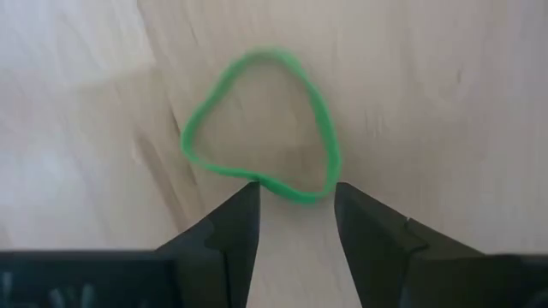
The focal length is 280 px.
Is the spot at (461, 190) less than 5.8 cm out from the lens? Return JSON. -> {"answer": false}
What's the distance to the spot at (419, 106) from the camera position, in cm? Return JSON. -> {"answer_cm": 10.3}
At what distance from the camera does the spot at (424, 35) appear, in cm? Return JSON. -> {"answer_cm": 9.8}
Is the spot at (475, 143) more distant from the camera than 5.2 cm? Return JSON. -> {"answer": true}
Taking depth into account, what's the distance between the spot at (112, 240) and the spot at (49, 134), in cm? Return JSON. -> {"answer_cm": 5.2}
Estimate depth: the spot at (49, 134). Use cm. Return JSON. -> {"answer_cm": 11.3}
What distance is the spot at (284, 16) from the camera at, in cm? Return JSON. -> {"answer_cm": 9.9}
